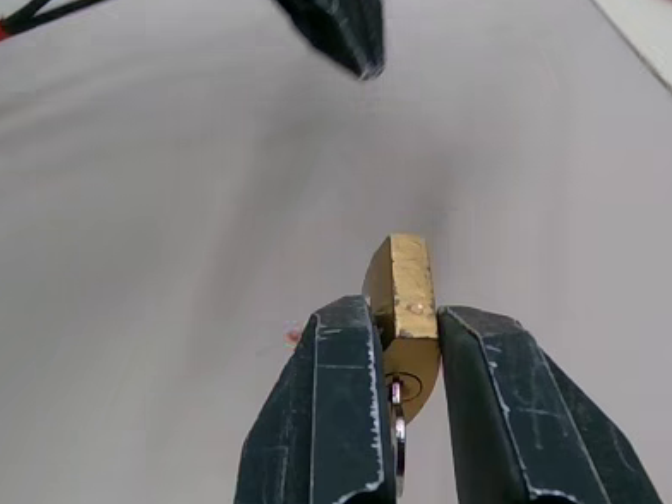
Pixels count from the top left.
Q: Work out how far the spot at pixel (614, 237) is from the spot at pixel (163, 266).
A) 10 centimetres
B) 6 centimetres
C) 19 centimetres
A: C
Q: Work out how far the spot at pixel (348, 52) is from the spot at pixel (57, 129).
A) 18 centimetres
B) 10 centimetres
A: A
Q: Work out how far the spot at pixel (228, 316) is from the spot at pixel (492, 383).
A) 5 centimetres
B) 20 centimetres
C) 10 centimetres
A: B
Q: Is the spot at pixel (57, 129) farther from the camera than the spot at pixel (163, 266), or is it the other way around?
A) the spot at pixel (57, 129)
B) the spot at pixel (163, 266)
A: A
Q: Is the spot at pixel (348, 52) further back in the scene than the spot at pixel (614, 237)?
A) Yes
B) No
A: B
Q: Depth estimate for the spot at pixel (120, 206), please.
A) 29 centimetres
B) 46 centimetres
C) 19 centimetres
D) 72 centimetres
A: A
